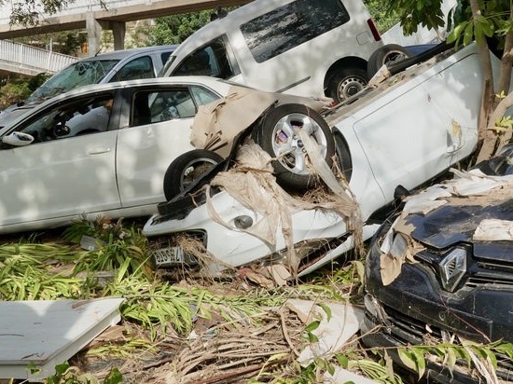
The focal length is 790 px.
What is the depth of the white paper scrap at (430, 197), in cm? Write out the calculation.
Endpoints: (401, 213), (451, 189)
Physical size: about 33.0 cm
Apparent size = sqrt((451 - 401)^2 + (213 - 189)^2) = 55 px
Depth = focal length * physical size / apparent size = 790 * 33.0 / 55 = 474.0 cm
